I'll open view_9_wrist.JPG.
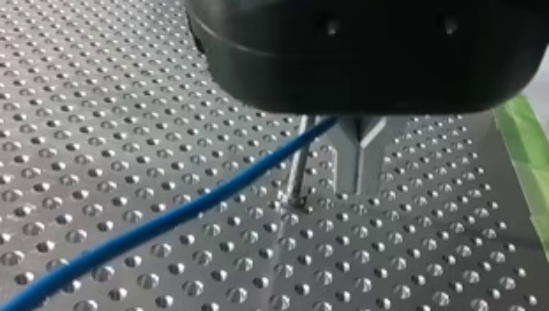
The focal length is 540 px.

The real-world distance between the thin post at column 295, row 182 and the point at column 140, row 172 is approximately 89 millimeters.
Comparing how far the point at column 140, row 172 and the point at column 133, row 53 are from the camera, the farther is the point at column 133, row 53.
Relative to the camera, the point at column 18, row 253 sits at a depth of 252 millimeters.
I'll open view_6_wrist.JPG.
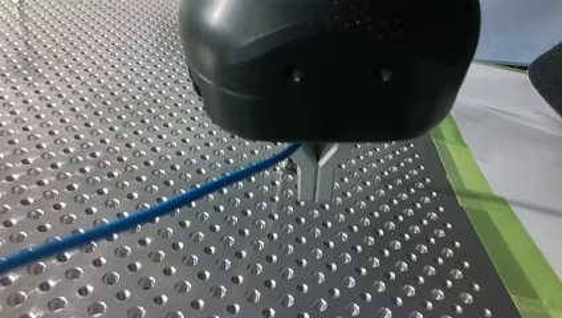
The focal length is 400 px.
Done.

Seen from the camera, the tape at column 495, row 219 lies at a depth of 344 millimeters.
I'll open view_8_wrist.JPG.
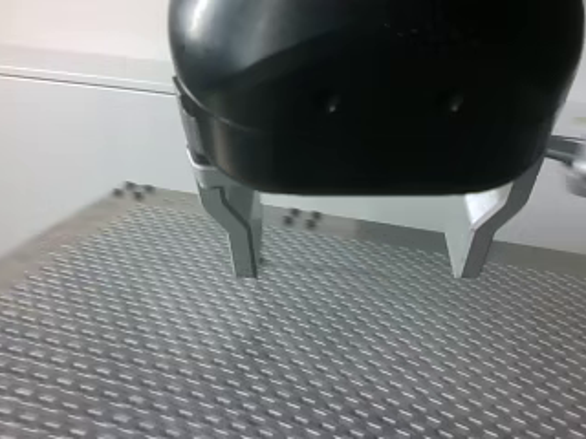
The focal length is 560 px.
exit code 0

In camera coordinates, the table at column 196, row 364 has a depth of 448 millimeters.
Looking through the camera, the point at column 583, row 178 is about 270 millimeters away.
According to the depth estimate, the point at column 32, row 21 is 1466 millimeters from the camera.
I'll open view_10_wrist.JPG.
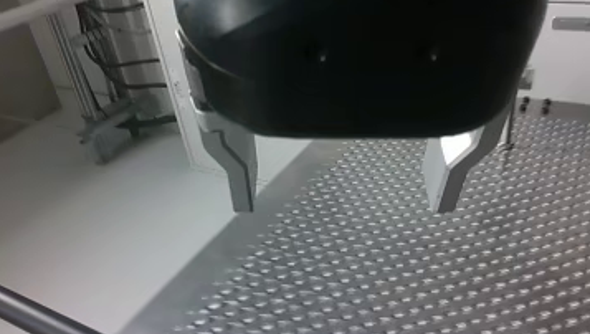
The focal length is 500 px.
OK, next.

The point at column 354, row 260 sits 502 millimeters from the camera.
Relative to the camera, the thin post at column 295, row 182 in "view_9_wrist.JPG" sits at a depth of 306 millimeters.
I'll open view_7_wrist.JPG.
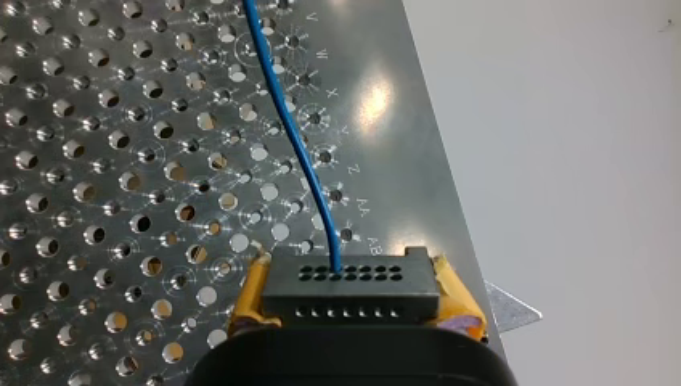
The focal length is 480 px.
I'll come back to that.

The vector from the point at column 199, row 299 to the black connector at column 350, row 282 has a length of 133 millimeters.
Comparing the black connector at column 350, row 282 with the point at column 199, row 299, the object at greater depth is the point at column 199, row 299.
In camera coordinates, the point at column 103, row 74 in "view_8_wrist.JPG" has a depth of 1286 millimeters.
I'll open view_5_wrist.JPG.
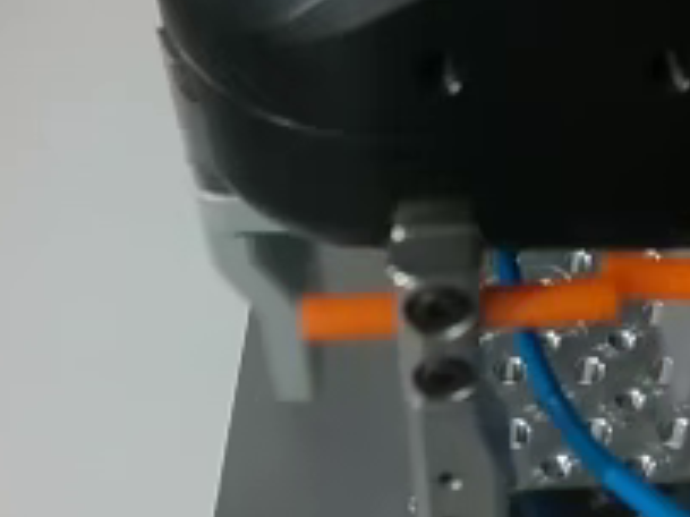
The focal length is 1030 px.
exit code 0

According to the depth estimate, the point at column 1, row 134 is 387 millimeters from the camera.
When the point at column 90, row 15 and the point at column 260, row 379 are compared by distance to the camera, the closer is the point at column 260, row 379.
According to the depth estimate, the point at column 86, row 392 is 290 millimeters from the camera.
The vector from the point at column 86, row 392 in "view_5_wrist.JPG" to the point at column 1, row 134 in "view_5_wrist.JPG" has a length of 137 millimeters.
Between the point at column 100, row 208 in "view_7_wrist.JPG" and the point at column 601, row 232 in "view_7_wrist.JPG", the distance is 266 millimeters.
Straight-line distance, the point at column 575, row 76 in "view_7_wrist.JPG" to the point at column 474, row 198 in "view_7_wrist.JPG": 97 millimeters.
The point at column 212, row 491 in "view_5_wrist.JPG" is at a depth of 260 millimeters.
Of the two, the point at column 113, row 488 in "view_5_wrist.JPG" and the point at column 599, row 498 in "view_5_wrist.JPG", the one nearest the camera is the point at column 599, row 498 in "view_5_wrist.JPG".
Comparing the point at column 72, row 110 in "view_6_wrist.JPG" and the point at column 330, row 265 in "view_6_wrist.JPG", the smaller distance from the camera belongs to the point at column 330, row 265 in "view_6_wrist.JPG".
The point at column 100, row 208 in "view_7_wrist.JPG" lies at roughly 220 millimeters from the camera.
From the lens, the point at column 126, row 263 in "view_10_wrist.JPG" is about 1774 millimeters away.
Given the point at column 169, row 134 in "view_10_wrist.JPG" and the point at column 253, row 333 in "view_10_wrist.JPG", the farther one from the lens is the point at column 169, row 134 in "view_10_wrist.JPG".
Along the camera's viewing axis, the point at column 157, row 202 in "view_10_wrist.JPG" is 2088 millimeters out.
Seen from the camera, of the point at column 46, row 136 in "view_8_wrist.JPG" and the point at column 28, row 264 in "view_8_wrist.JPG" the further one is the point at column 46, row 136 in "view_8_wrist.JPG".
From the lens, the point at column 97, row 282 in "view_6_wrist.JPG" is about 222 millimeters away.
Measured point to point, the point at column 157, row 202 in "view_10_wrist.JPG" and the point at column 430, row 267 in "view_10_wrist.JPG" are 1752 millimeters apart.
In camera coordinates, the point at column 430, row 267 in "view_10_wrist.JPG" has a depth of 482 millimeters.
